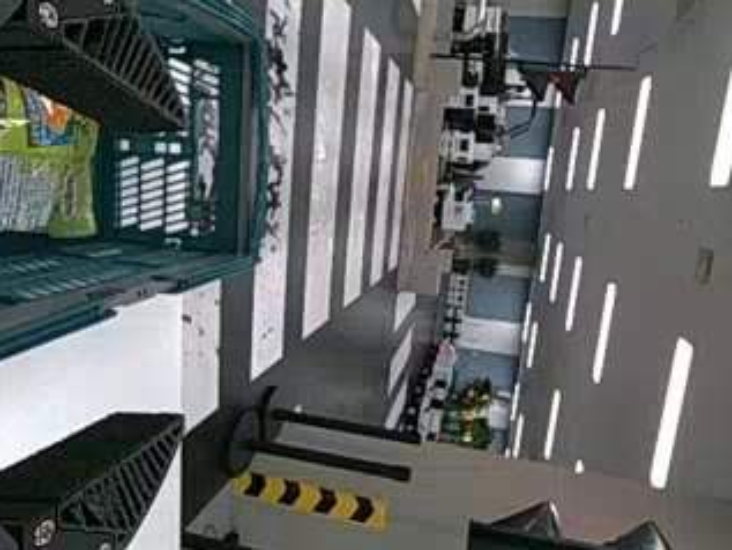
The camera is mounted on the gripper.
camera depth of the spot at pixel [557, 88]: 5.8 metres
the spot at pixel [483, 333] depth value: 14.3 metres
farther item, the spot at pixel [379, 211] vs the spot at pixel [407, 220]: the spot at pixel [407, 220]
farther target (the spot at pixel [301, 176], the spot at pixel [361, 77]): the spot at pixel [361, 77]
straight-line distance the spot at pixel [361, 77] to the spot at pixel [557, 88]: 3.1 metres
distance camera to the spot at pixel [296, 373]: 3.3 metres
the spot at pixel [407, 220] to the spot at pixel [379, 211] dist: 1.7 metres
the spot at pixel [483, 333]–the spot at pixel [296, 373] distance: 11.6 metres
